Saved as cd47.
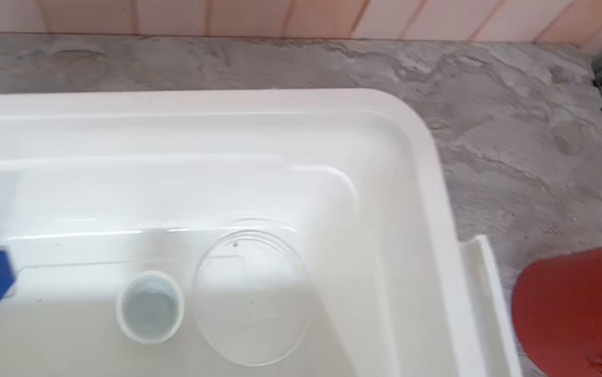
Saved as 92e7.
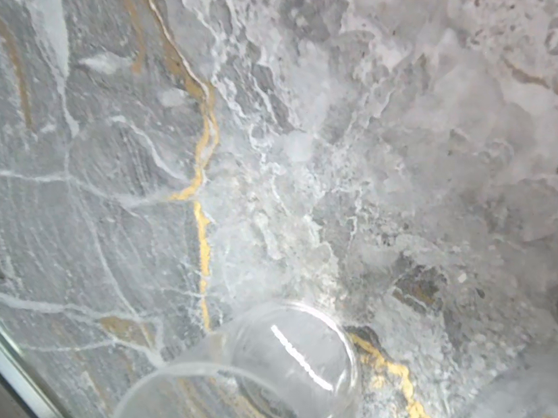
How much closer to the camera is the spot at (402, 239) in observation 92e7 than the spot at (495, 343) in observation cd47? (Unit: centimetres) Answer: 13.9
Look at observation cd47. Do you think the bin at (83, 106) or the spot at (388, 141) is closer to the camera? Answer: bin at (83, 106)
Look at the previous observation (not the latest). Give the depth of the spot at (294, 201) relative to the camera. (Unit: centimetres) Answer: 33.5
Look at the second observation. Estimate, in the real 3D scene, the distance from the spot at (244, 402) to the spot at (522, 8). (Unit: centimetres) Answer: 12.8
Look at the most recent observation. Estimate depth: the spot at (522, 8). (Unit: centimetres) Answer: 9.4
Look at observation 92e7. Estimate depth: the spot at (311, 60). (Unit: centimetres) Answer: 11.5
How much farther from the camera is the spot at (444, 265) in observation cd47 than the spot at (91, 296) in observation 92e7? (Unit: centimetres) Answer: 8.4
